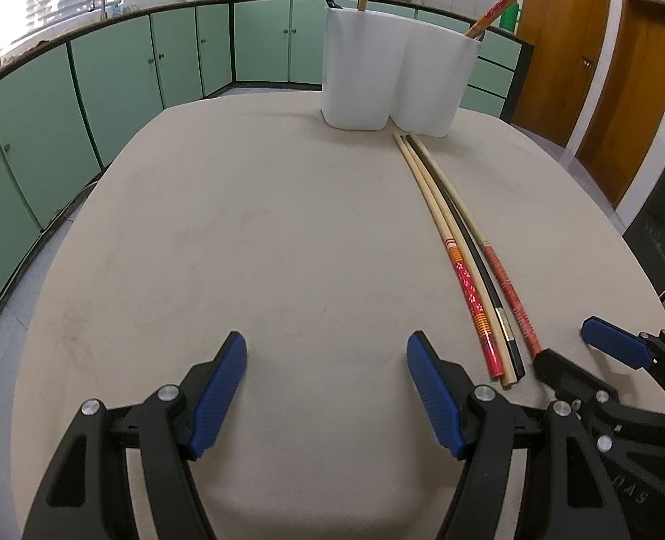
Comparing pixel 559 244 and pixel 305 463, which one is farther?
pixel 559 244

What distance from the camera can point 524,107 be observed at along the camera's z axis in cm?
188.2

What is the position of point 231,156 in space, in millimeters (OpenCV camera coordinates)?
(-83, -93, 215)

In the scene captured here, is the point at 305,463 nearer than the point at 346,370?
Yes

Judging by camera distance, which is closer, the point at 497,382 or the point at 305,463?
the point at 305,463

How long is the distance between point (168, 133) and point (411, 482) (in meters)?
0.350

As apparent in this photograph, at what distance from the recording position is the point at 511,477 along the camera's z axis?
8.4 cm

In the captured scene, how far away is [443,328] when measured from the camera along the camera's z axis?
5.21 inches

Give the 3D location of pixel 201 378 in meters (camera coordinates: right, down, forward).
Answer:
(-0.042, 0.035, 0.082)

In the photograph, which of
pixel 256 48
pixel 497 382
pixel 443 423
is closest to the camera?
pixel 443 423

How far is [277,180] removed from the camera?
0.641 feet

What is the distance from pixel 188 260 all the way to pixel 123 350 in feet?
0.203

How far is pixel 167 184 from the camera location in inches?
7.42

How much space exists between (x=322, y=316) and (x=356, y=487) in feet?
0.254

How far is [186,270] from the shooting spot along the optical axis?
5.58 inches

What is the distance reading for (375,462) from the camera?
0.093 meters

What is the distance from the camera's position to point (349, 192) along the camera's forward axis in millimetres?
192

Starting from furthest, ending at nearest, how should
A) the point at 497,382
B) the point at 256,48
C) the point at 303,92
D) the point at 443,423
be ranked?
1. the point at 256,48
2. the point at 303,92
3. the point at 497,382
4. the point at 443,423

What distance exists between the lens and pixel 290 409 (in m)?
0.104

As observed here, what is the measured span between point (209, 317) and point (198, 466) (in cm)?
6.9

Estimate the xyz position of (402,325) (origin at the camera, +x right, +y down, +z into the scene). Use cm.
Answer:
(3.3, 2.6, 13.2)

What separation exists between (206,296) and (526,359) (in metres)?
0.169

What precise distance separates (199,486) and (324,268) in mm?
120
